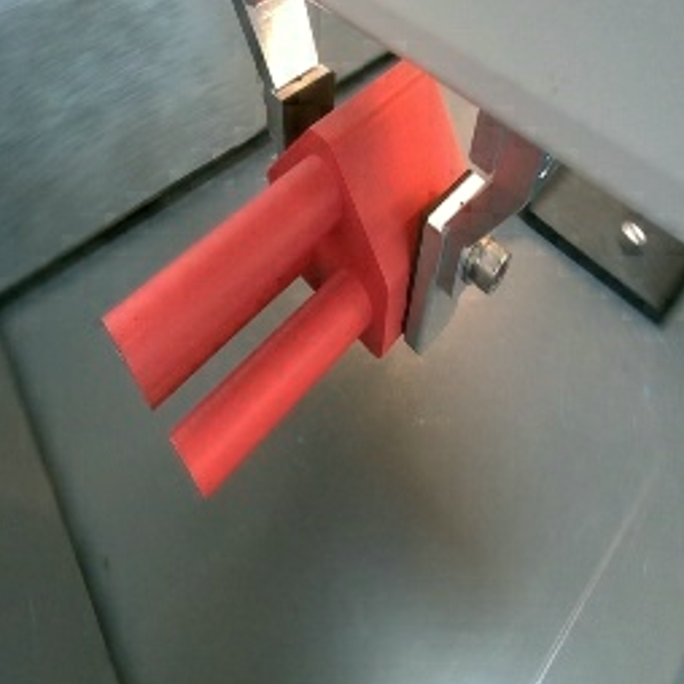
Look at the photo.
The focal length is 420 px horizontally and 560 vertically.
Input: how far away is the point at [564, 305] from the camera in this shot
(A) 107 millimetres
(B) 879 millimetres
(C) 215 millimetres
(D) 435 millimetres
Output: (C)
Input: Of the point at [499, 432] and the point at [502, 615], which is a longer way from the camera?
(A) the point at [502, 615]
(B) the point at [499, 432]
Output: (B)
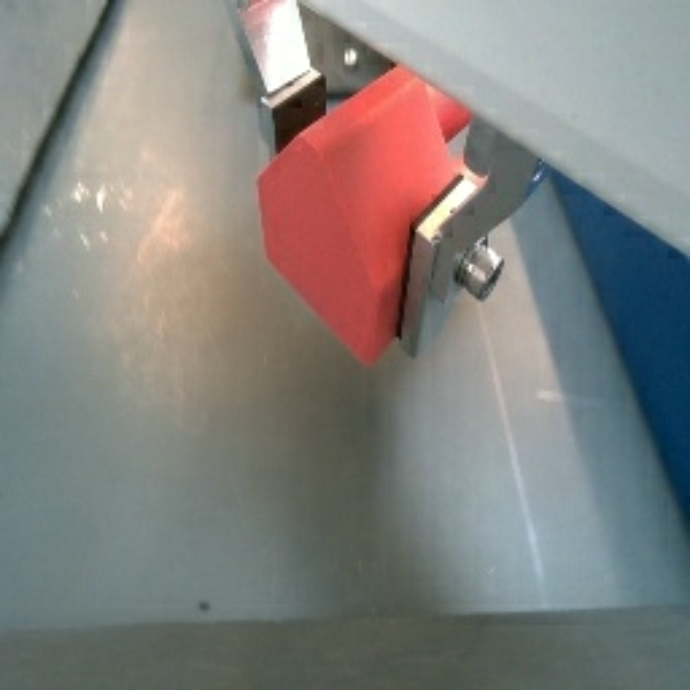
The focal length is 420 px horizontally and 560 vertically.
Input: how far away is the point at [677, 314] from the camera in this shot
(A) 42 millimetres
(B) 165 millimetres
(C) 21 millimetres
(D) 83 millimetres
Output: (B)
Input: Of the point at [52, 346] and the point at [443, 602], which is a longer way from the camera?
(A) the point at [52, 346]
(B) the point at [443, 602]
Output: (A)
